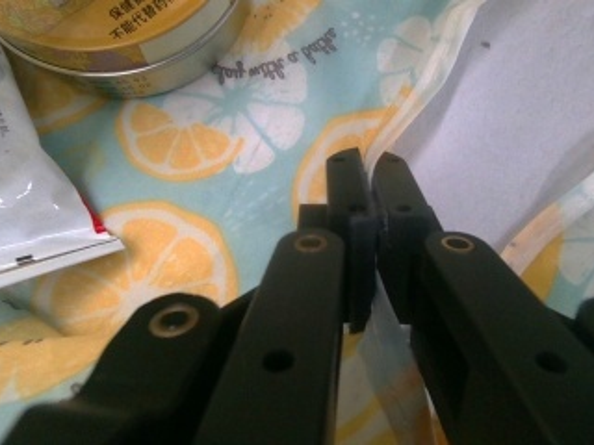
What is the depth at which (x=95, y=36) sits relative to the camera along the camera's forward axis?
9.6cm

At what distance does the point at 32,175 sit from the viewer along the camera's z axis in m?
0.104

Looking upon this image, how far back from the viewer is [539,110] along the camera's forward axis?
0.369ft

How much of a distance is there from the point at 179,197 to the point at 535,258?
0.098 m

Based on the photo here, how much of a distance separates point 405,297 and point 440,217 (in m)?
0.041

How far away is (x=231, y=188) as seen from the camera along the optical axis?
0.369 ft

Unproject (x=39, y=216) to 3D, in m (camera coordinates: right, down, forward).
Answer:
(-0.063, -0.002, 0.106)

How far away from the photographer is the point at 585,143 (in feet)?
0.362

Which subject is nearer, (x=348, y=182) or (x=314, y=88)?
(x=348, y=182)

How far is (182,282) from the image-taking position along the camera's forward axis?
0.108 metres

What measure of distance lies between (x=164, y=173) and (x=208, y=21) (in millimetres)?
41

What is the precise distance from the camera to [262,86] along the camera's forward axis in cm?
11.6

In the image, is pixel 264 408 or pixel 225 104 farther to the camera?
pixel 225 104

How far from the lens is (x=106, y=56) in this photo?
0.097 m

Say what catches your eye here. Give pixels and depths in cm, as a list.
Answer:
- tin (117, 36): 9.6 cm

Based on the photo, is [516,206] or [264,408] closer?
[264,408]

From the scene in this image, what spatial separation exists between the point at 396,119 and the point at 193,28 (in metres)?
0.057

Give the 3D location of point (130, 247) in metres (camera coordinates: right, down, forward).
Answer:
(-0.043, 0.007, 0.110)
